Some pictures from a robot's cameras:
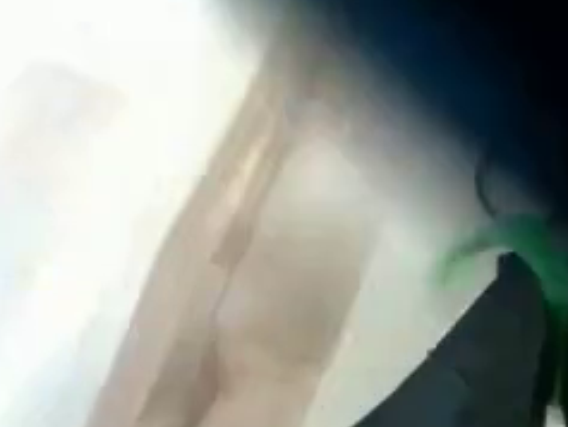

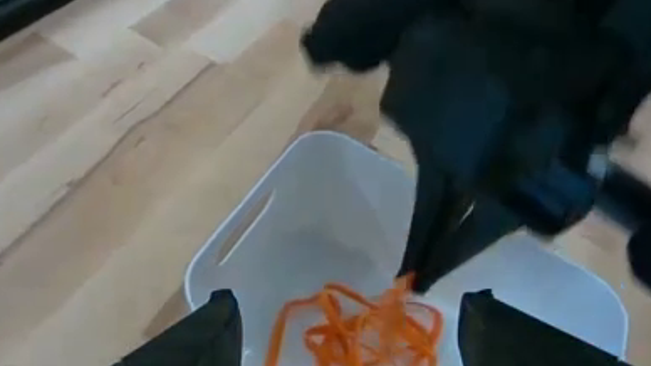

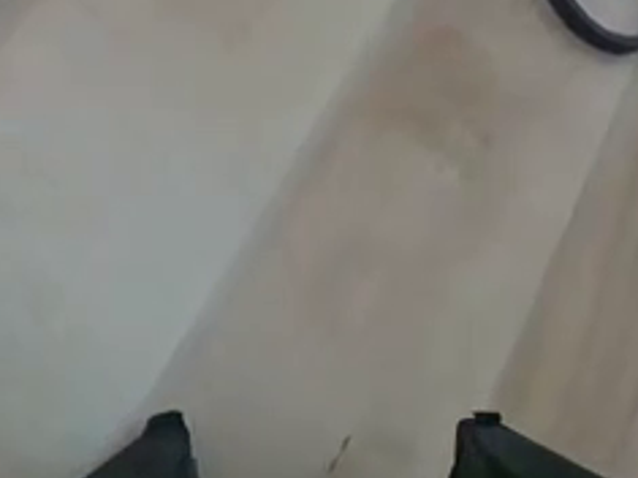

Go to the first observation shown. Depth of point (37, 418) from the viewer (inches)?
9.2 inches

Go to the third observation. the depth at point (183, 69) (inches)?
4.9 inches

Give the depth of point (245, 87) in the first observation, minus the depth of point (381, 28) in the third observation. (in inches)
3.9 inches

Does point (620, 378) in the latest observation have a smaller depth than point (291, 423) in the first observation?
Yes

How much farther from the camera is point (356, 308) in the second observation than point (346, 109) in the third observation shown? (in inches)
7.5 inches

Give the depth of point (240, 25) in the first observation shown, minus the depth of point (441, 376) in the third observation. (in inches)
4.7 inches

